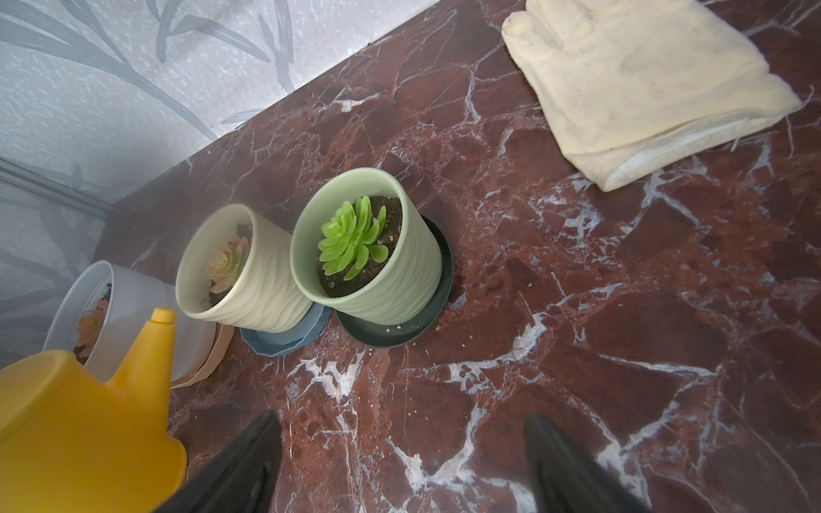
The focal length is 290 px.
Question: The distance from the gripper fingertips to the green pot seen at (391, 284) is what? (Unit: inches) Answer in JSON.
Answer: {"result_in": 4.2}

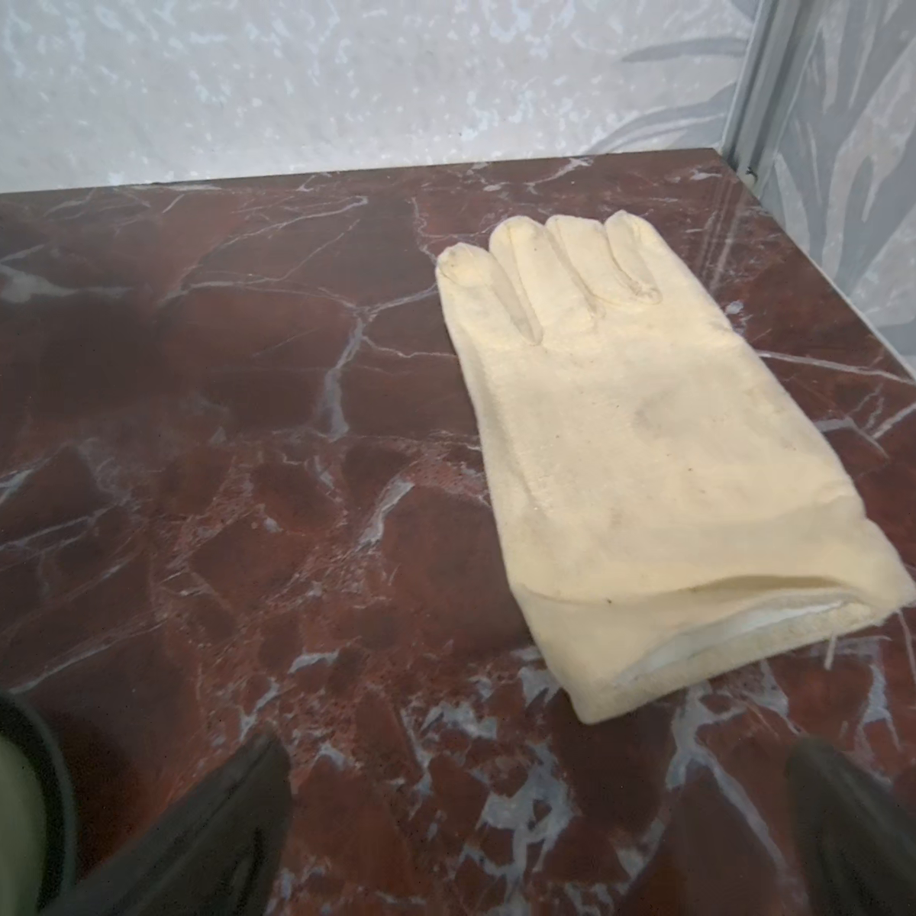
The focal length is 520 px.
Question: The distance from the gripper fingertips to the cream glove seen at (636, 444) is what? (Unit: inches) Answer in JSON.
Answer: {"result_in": 5.5}

